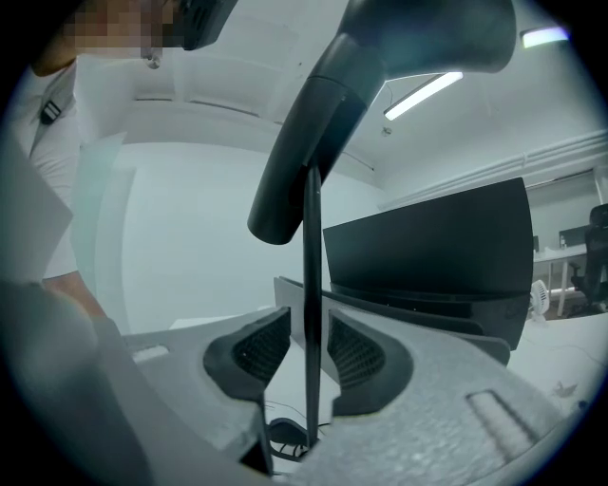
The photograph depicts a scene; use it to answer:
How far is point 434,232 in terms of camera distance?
27.0 centimetres

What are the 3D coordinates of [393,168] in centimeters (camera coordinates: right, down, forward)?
(202.4, -163.6, 278.0)

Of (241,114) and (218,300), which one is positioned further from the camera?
(241,114)

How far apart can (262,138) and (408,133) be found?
2.838 meters

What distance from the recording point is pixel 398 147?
2.572 meters

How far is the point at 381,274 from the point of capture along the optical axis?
1.329 feet

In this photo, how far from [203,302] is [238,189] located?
1.206 m

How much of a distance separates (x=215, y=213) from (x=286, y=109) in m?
1.968

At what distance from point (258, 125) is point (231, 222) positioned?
1.599m

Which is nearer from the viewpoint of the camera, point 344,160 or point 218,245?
point 218,245

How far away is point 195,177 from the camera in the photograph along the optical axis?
1.224 metres

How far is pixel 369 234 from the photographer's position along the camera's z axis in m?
0.427

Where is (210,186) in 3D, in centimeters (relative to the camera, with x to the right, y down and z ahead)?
(-99.5, -56.1, 129.6)

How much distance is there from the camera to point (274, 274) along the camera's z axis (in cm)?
149.1

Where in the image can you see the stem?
(311, 312)

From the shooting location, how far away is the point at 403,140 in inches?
92.78

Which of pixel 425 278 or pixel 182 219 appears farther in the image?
pixel 182 219

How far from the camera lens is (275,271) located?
150.6 centimetres
